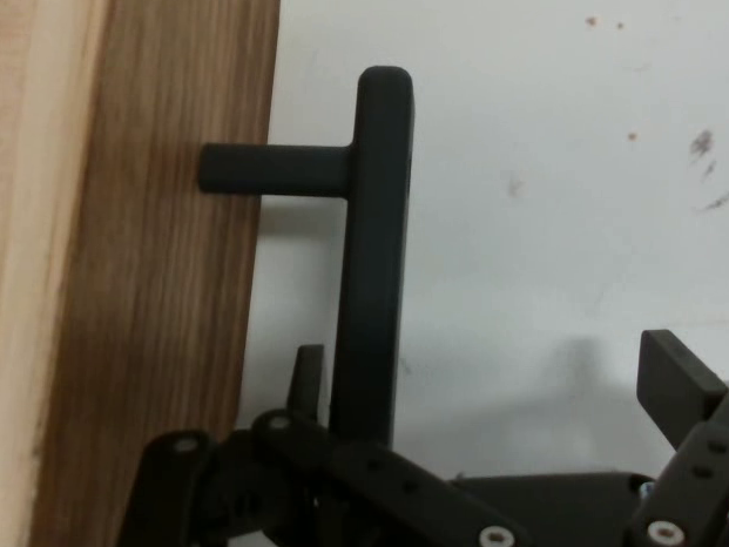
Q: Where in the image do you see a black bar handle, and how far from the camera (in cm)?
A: (x=371, y=261), 17 cm
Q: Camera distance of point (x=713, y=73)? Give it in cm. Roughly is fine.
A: 23 cm
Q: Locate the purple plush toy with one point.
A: Purple plush toy not visible
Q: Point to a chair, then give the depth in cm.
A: Not in the image
